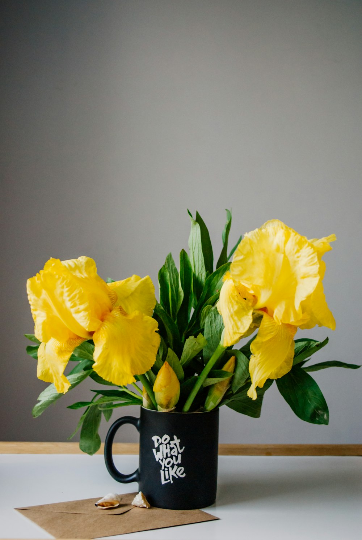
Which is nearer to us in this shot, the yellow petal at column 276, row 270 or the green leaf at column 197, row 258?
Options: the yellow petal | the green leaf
the yellow petal
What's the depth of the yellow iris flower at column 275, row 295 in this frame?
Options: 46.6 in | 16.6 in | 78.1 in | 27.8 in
27.8 in
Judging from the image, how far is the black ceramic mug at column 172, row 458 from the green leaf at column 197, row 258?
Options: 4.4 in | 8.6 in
8.6 in
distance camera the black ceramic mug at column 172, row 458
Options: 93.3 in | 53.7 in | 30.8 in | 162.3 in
30.8 in
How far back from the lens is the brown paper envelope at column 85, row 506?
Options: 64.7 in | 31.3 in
31.3 in
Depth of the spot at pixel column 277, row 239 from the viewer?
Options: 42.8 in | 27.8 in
27.8 in
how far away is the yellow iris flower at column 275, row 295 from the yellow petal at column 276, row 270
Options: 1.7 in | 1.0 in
1.0 in
